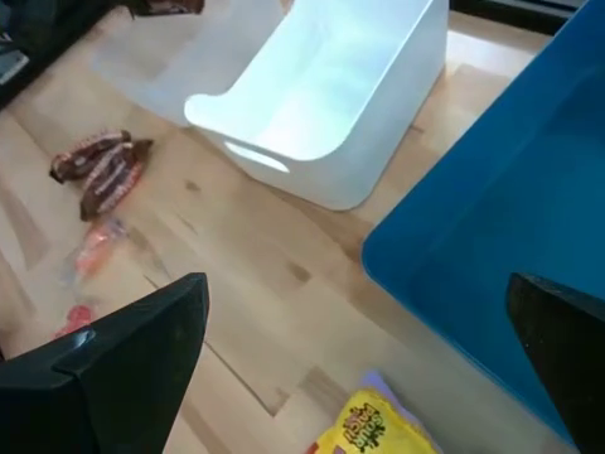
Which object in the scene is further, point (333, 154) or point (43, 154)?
point (43, 154)

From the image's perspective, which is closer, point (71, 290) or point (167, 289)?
point (167, 289)

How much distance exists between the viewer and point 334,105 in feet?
1.139

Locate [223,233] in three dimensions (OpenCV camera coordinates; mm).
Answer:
(-61, 5, 330)

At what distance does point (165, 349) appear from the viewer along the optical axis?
0.277ft

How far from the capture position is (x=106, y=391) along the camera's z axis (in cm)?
6.6

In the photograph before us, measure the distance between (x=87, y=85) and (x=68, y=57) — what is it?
0.258 feet

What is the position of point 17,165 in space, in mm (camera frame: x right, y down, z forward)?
(-307, -66, 463)

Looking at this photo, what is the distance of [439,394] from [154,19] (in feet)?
1.673

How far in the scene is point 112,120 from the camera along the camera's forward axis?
443mm

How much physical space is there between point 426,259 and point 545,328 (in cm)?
18.0

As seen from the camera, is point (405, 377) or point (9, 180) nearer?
point (405, 377)

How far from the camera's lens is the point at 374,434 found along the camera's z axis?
0.225 m

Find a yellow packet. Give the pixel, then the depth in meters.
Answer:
(363, 428), 0.229 meters

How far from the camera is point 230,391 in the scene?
0.896ft

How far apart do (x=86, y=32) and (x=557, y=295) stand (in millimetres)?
636

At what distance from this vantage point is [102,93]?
47.2cm

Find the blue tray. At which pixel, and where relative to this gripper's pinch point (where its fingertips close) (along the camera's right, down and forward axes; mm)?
(585, 189), offset (164, -42, 142)

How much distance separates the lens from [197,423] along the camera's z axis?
10.67 inches
